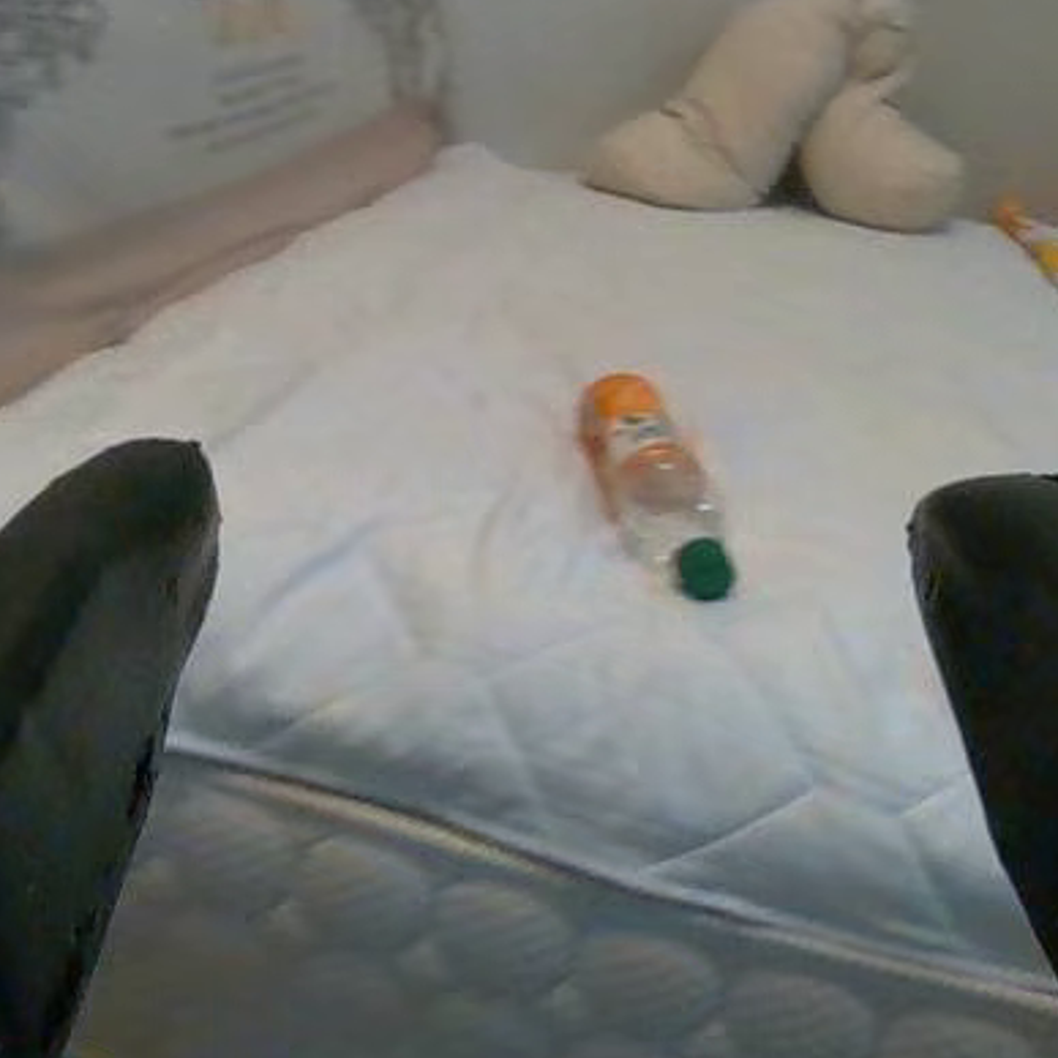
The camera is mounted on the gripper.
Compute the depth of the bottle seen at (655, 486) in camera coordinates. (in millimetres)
626 mm

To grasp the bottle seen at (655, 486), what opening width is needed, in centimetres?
5.6 cm

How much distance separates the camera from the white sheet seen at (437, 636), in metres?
0.545 m

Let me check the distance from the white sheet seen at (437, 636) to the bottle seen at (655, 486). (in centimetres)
15.9 cm

